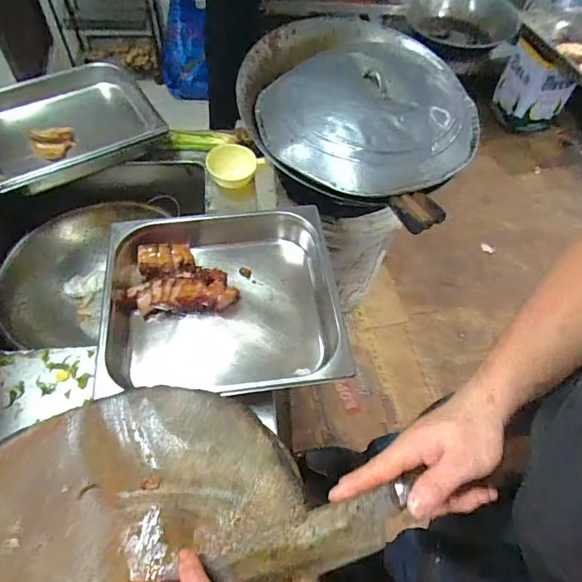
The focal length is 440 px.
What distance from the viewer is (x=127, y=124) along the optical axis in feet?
2.98

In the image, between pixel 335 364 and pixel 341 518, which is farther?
pixel 335 364

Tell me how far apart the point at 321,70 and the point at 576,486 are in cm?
101.4

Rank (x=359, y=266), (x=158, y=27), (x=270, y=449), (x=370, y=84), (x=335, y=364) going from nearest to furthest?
1. (x=270, y=449)
2. (x=335, y=364)
3. (x=370, y=84)
4. (x=359, y=266)
5. (x=158, y=27)

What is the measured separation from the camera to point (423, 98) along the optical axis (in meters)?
0.98

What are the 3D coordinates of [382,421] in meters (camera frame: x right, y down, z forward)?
(0.283, 0.406, 1.375)

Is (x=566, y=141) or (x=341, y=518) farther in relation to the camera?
(x=566, y=141)

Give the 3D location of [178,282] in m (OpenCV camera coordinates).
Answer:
(-0.179, -0.013, 0.703)

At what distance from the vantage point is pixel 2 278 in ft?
2.70

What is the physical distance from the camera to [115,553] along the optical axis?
0.37m

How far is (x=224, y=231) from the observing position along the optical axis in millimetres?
771

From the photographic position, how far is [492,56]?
2.26 meters

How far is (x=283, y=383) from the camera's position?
591 millimetres

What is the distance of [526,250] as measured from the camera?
1.77m

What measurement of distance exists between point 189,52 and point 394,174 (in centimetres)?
159.6

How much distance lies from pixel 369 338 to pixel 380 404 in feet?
0.78

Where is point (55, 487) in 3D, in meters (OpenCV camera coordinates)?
(-0.207, 0.173, 0.388)

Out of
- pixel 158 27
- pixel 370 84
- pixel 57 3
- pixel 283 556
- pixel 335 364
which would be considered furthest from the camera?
pixel 158 27

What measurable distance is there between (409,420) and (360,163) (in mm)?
847

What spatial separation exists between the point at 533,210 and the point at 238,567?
198.8cm

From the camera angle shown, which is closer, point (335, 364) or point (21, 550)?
point (21, 550)

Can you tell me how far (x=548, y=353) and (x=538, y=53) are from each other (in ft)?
7.76

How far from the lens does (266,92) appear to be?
3.469 feet
